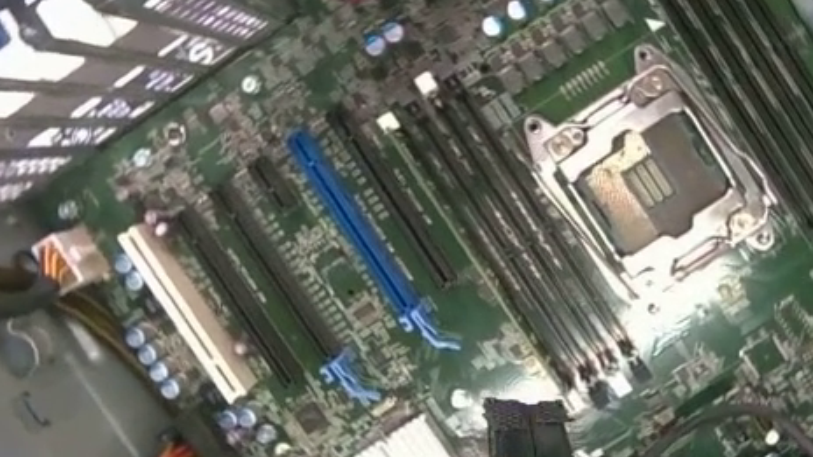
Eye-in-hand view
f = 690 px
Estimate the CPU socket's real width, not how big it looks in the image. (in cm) 7.6 centimetres.
